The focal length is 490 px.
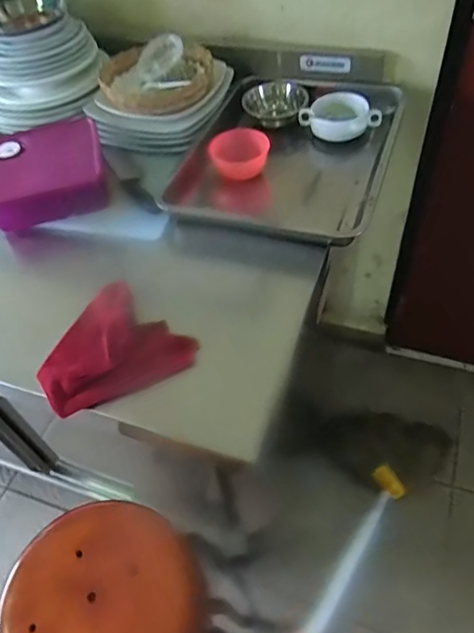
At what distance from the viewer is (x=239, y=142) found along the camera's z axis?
2.734 feet

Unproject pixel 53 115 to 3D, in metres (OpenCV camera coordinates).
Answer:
(-0.386, -0.423, 1.038)

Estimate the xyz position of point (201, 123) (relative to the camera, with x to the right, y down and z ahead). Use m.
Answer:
(-0.069, -0.369, 0.943)

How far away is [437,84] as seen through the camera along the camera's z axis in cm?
94.9

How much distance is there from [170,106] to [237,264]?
0.334 meters

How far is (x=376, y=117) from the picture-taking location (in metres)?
0.883

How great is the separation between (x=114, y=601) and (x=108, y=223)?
565mm

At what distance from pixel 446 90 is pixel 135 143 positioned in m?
0.609

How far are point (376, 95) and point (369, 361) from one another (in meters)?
0.880

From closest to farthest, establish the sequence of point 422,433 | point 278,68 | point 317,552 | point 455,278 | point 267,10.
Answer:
point 267,10
point 278,68
point 317,552
point 422,433
point 455,278

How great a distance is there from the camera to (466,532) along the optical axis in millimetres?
1245

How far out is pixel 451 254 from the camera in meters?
2.078

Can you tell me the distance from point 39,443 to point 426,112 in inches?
42.90

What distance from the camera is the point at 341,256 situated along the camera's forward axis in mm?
1316

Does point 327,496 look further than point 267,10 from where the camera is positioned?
Yes

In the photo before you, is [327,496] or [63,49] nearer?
[63,49]

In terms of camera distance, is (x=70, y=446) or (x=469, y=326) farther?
(x=469, y=326)

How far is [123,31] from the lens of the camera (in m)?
1.072

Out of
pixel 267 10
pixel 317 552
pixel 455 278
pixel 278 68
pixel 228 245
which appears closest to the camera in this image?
pixel 228 245

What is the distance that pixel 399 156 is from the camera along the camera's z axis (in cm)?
107.7

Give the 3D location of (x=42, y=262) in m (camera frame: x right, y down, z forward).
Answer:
(-0.348, -0.096, 0.880)

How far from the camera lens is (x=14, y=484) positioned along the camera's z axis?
4.630ft

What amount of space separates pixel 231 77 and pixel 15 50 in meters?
0.422
